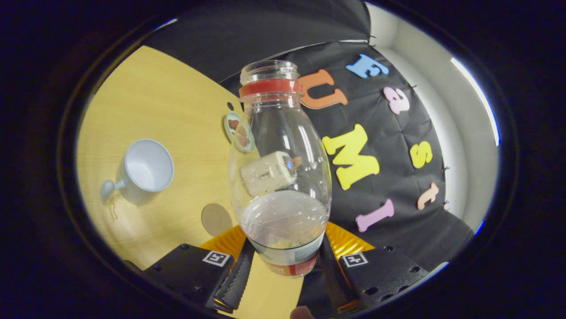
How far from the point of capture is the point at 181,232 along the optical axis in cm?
20.2

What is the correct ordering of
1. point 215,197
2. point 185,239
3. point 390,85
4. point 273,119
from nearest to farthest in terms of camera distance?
1. point 273,119
2. point 185,239
3. point 215,197
4. point 390,85

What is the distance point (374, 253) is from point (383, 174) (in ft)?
2.934

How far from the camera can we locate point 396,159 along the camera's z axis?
765mm

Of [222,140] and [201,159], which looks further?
[222,140]

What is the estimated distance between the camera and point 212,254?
6.9 cm

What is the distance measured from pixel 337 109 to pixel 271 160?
0.894 m

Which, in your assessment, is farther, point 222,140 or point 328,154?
point 328,154

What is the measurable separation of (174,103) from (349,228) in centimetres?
112.7

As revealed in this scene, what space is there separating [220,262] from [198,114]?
0.558m

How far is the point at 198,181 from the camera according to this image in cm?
32.5

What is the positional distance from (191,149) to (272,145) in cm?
38.8

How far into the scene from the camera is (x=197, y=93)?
471mm

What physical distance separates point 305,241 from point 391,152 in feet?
3.188

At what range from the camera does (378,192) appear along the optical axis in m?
0.768

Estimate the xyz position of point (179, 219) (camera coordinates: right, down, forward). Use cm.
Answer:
(-22.3, 13.0, 21.6)

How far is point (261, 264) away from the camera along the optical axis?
328mm

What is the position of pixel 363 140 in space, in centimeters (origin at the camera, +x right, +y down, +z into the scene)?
(46.2, -17.3, 78.9)

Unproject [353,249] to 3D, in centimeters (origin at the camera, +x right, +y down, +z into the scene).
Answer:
(4.9, 7.2, 8.2)

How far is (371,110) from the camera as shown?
0.790 metres

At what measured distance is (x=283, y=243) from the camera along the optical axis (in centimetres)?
8.5

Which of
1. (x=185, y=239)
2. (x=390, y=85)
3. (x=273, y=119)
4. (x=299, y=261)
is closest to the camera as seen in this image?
(x=273, y=119)

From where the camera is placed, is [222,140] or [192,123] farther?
[222,140]
